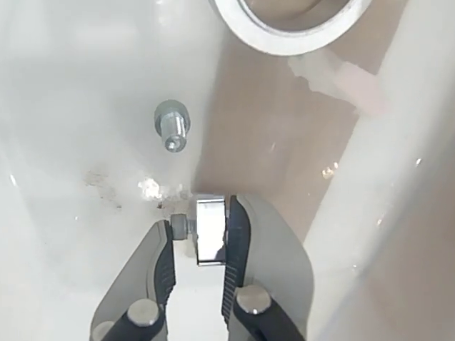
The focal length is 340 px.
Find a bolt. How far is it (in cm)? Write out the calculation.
Position in the image: (171, 116)
Opposite edges: (172, 100), (172, 152)
Apparent size = 152 - 100 = 52 px
Physical size ≈ 1.9 cm
Distance from the camera = focal length · physical size / apparent size = 340 · 1.9 / 52 = 12.4 cm
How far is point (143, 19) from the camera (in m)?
0.103
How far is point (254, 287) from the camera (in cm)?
9.4
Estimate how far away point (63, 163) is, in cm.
13.2
